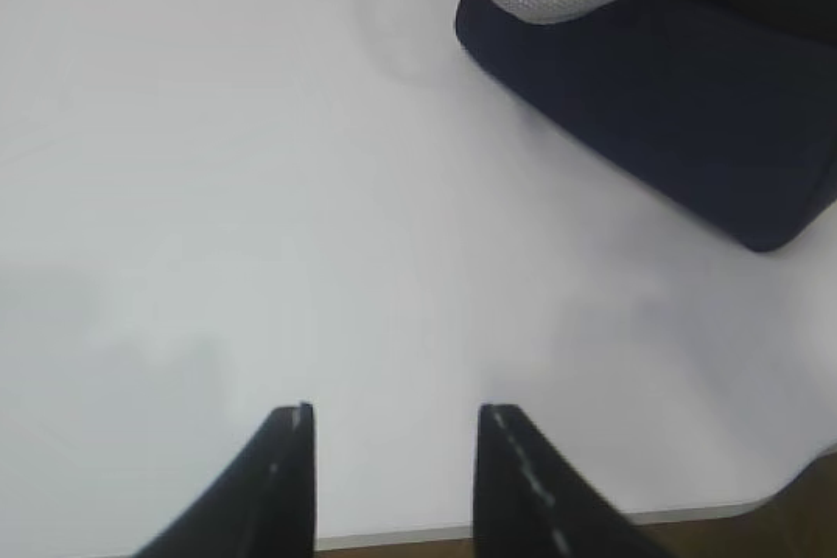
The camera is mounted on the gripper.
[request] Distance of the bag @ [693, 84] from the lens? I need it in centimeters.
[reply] 34.2
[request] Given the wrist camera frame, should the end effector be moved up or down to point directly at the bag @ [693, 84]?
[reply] up
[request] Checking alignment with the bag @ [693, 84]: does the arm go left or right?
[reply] right
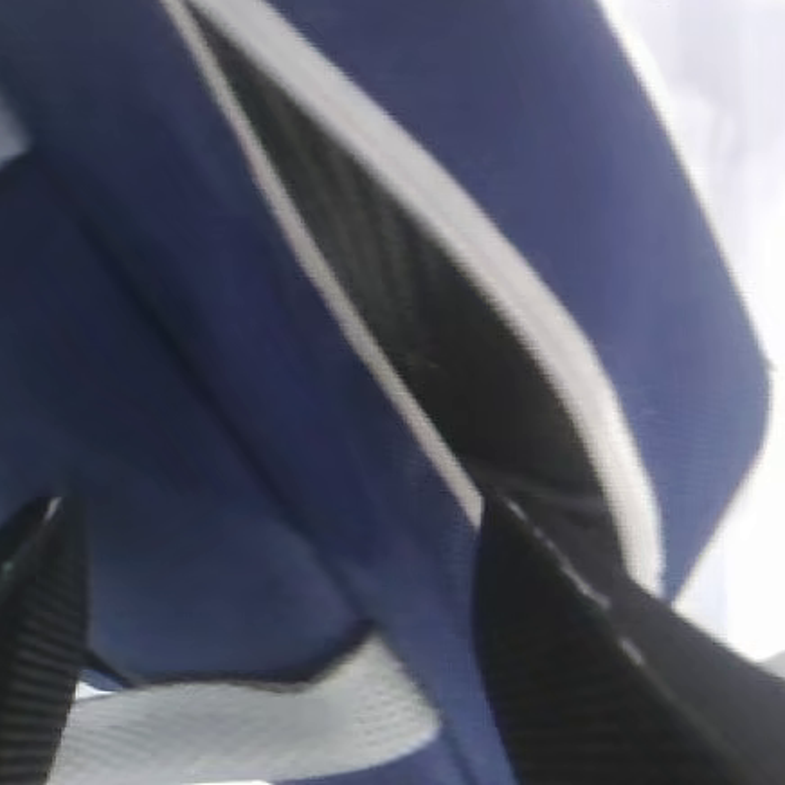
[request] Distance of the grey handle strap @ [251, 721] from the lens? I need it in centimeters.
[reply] 13.7
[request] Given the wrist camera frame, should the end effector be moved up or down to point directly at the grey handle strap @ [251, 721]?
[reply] down
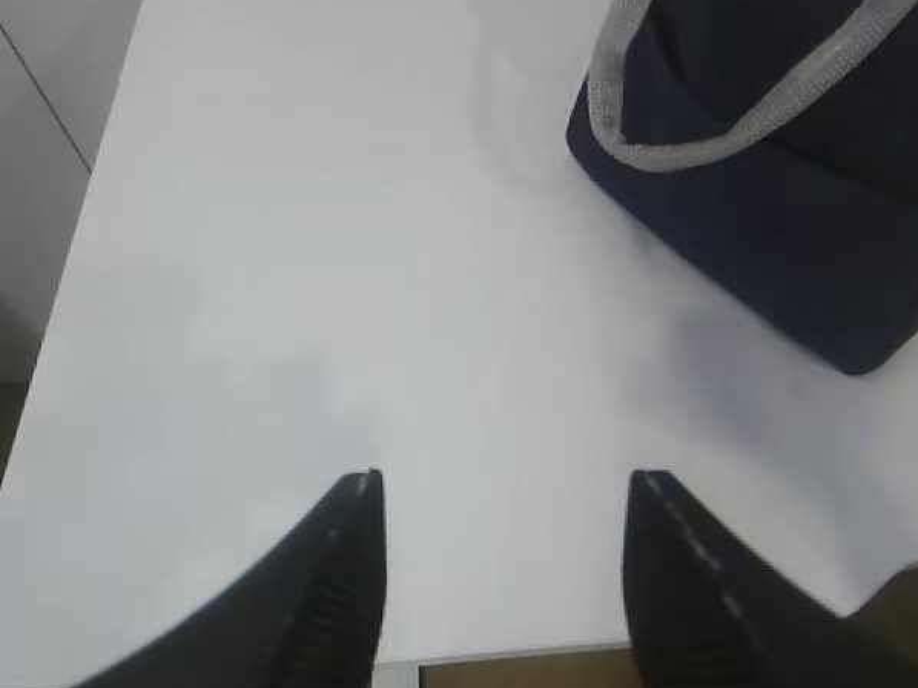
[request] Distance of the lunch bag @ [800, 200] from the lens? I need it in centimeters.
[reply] 34.2
